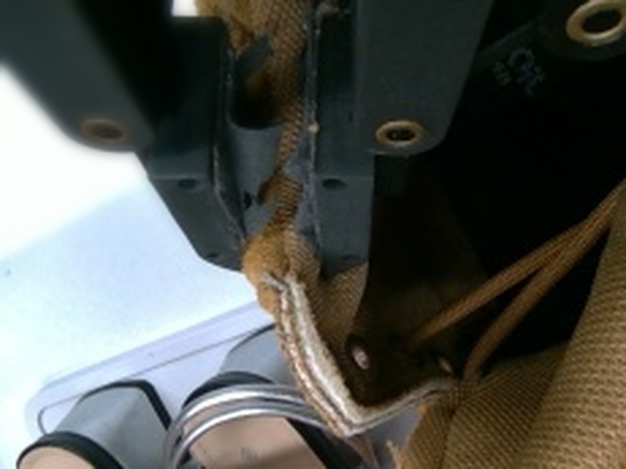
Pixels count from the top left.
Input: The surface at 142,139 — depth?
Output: around 75 millimetres
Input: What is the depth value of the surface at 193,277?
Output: around 281 millimetres
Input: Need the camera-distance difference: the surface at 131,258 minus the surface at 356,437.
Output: around 94 millimetres
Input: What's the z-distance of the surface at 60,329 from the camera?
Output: around 320 millimetres
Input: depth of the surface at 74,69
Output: around 62 millimetres
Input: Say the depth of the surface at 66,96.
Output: around 66 millimetres
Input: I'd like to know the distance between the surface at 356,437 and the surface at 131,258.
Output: around 150 millimetres
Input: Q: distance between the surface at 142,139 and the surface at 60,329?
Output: around 278 millimetres
